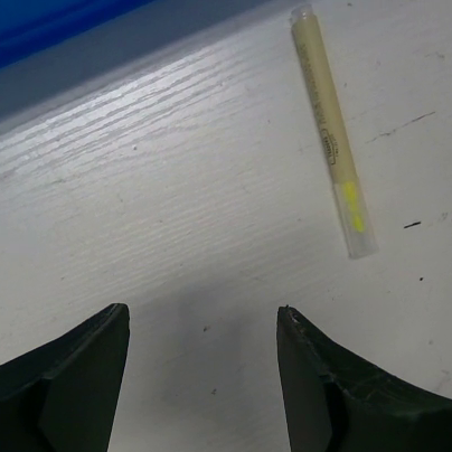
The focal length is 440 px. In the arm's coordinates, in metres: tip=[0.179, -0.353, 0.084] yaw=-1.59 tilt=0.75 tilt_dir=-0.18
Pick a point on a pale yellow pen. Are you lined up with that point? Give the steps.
Pale yellow pen: at (305, 26)
Going straight down, the gripper lands at: (185, 279)
Offset right in the image: about 0.055 m
Offset up in the image: about 0.117 m
Image right, in the arm's axes = (cos(yaw), sin(yaw)) = (cos(-1.59), sin(-1.59)) = (-0.019, -1.000)
Image up, in the arm's axes = (-sin(yaw), cos(yaw)) = (1.000, -0.019)
Move = offset right * image right + offset up * image up = 0.055 * (-0.019, -1.000) + 0.117 * (1.000, -0.019) = (0.116, -0.057) m
Goal = tip + move = (0.179, -0.353) + (0.116, -0.057) = (0.295, -0.410) m
Length of the move = sqrt(0.116^2 + (-0.057)^2) = 0.129 m
Lined up (within 0.02 m)? 0.129 >= 0.02, so no
